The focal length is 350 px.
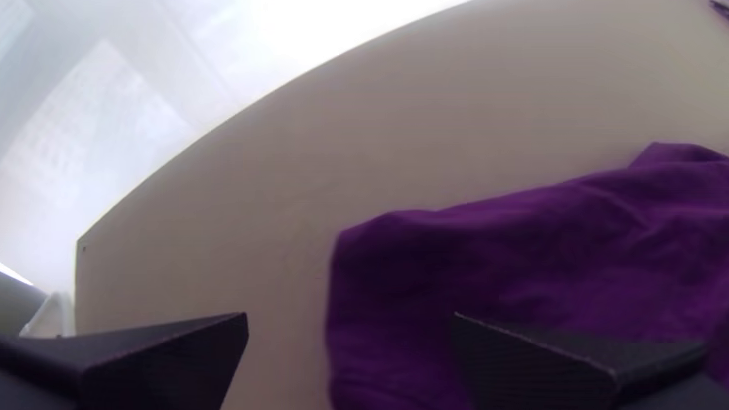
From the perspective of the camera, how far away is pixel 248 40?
0.428 metres

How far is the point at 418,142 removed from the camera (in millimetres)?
246

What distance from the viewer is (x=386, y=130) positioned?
0.259 m

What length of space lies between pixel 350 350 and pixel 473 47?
0.891 ft

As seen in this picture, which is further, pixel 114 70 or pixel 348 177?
pixel 114 70

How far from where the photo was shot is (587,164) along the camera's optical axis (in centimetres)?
20.3

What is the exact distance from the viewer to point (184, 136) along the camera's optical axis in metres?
0.478

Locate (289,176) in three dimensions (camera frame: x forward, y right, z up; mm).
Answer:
(263, -58, 23)

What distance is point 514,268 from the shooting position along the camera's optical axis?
0.156 m

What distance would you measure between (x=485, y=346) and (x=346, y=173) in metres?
0.182

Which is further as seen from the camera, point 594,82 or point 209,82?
point 209,82

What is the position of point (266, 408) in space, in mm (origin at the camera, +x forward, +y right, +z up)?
(181, -60, -126)

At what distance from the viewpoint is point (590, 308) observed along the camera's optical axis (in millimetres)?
142

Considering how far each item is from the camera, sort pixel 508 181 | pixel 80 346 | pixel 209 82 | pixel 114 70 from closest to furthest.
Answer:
pixel 80 346
pixel 508 181
pixel 114 70
pixel 209 82

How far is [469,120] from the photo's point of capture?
244 millimetres

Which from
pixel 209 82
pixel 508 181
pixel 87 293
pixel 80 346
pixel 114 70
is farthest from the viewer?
pixel 209 82

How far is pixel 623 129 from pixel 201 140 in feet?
1.258

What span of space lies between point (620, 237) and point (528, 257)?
0.059 meters

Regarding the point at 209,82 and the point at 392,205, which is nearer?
the point at 392,205

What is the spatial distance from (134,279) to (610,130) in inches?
16.55

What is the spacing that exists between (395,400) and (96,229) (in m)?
0.381

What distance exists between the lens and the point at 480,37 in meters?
0.289

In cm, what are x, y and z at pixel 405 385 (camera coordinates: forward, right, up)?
(14.8, 2.1, -8.6)
